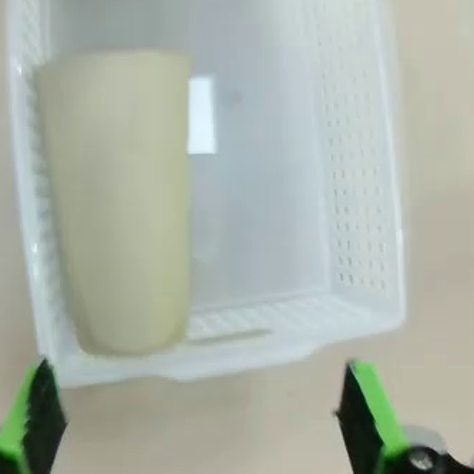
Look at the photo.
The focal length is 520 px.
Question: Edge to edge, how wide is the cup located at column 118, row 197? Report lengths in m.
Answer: 0.073 m

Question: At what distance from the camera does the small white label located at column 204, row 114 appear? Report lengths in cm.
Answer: 34.3 cm

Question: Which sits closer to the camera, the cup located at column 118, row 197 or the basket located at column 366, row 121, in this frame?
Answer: the cup

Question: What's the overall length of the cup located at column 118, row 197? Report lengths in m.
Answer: 0.154 m

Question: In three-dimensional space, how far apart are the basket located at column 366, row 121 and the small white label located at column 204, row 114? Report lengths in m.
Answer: 0.108 m

